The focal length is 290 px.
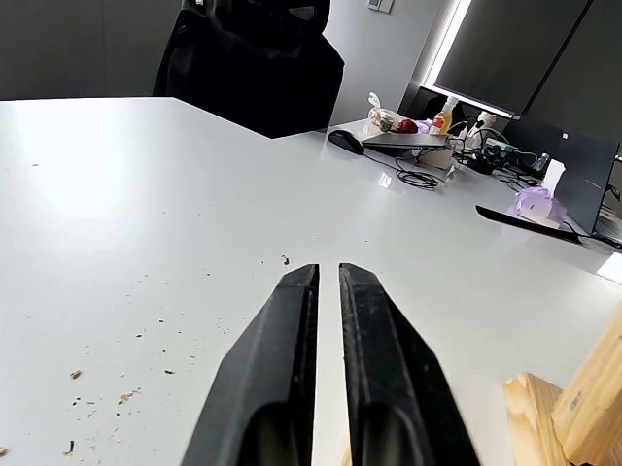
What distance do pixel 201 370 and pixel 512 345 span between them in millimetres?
290

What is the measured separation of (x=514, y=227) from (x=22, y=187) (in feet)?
2.536

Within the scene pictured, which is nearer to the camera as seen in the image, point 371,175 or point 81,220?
point 81,220

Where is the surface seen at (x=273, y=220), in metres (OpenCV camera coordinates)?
(-0.057, -0.038, 0.350)

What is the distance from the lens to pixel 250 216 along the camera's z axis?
34.2 centimetres

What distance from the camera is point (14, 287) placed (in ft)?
0.598

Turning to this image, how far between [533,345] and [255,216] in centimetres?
33.1

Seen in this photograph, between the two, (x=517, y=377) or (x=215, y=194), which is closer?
(x=517, y=377)

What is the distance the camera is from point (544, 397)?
216mm

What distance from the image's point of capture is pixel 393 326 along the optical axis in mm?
66

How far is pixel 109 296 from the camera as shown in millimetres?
200

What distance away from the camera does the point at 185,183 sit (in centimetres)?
35.4

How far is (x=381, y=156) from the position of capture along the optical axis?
0.807 m

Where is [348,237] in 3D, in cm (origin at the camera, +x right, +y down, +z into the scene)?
(3.5, -1.9, 37.7)

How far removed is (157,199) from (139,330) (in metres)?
0.172

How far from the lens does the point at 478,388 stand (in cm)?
23.7

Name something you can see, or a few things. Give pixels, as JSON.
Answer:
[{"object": "bright strip", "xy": [447, 44]}]

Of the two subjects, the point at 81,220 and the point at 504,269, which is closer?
the point at 81,220
